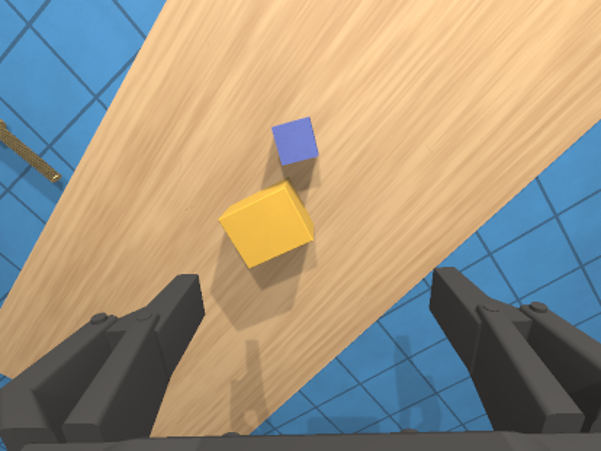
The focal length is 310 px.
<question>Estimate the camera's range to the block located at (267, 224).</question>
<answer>The distance between the lens and the block located at (267, 224) is 194 millimetres.</answer>
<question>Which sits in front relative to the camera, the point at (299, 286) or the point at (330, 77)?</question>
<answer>Of the point at (299, 286) and the point at (330, 77), nearest the camera position is the point at (330, 77).</answer>
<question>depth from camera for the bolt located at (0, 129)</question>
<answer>The bolt located at (0, 129) is at a depth of 208 millimetres.</answer>
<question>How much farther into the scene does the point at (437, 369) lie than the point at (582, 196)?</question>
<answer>Behind the point at (582, 196), at a greater camera distance, sits the point at (437, 369), by 58 millimetres.</answer>
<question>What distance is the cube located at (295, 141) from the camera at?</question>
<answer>The cube located at (295, 141) has a depth from the camera of 185 millimetres.</answer>
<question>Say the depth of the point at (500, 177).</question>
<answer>The distance between the lens and the point at (500, 177) is 208 millimetres.</answer>
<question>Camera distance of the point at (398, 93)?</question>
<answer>In this image, the depth of the point at (398, 93) is roughly 194 millimetres.</answer>
